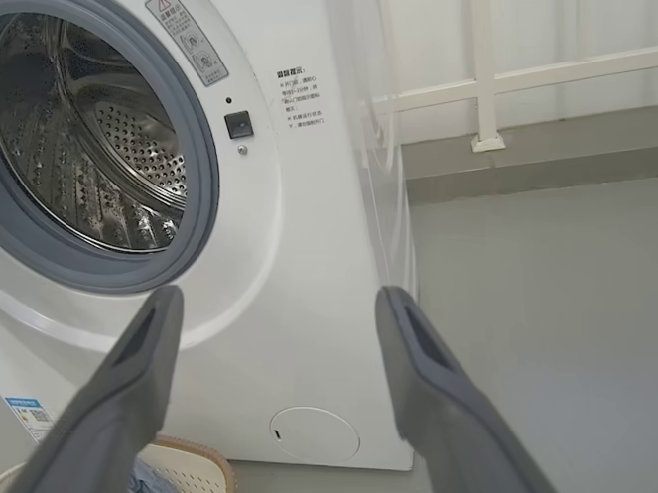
1. What's the 3D distance the white railing located at x=620, y=59 to the surface at x=265, y=335? Answer in centimeters. Digits only.
91.9
2. How far does the camera sit from the white railing located at x=620, y=59? Answer in centimeters. Digits only.
98.8
3. Distance of the machine located at x=273, y=261 from the lens? Answer in centimeters. Digits only.
43.5
4. Checking: how far is the surface at x=451, y=305 from my camera right now? Answer in centimeters. Digits only.
84.7
5. the camera and the surface at x=424, y=156 more than 200 cm apart? Reply YES or NO.
NO.
